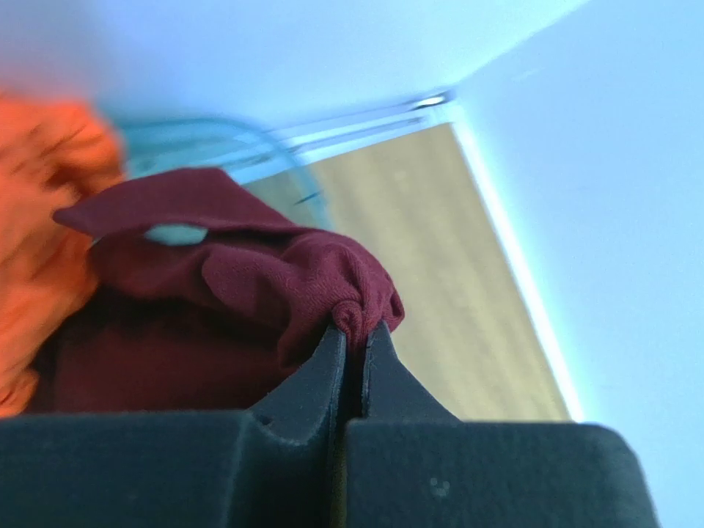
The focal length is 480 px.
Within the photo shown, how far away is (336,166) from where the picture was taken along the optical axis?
0.541 m

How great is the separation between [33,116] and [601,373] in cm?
74.8

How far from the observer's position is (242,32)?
0.313 meters

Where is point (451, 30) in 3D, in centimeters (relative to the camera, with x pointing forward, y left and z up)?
(47.0, -9.9, 23.2)

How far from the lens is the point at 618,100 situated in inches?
21.79

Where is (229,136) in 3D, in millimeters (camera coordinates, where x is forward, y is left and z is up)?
(388, 97, 102)

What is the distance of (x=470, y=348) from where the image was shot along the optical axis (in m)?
0.617

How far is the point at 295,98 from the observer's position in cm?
46.6

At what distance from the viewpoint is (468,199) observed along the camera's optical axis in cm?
68.5

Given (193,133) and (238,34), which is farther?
(193,133)

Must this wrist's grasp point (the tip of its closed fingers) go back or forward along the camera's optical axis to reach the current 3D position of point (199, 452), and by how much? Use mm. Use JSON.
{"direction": "back", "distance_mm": 116}

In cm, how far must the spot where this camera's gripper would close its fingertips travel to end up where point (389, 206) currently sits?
44.0

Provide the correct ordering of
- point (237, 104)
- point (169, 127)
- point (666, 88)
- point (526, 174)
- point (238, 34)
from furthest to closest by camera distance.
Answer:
1. point (526, 174)
2. point (666, 88)
3. point (237, 104)
4. point (169, 127)
5. point (238, 34)

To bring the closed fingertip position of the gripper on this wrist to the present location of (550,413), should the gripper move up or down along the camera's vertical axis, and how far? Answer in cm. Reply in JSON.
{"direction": "down", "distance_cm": 20.7}

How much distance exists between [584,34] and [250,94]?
413 millimetres

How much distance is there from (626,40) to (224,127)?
461mm

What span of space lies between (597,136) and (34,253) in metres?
0.598

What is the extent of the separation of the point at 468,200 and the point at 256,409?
2.108 feet

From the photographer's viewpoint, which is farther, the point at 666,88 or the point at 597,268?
the point at 597,268

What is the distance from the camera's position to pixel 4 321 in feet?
0.812

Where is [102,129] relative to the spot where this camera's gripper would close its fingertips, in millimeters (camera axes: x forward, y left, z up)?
(167, 163, 107)

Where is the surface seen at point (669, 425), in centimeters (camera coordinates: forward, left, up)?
(65.7, -46.1, -23.5)

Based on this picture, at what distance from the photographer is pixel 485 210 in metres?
0.708

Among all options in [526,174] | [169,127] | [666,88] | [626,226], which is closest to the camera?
[169,127]

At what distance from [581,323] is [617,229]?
0.161m

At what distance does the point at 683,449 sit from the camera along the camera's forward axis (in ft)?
2.143

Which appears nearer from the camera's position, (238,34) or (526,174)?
(238,34)
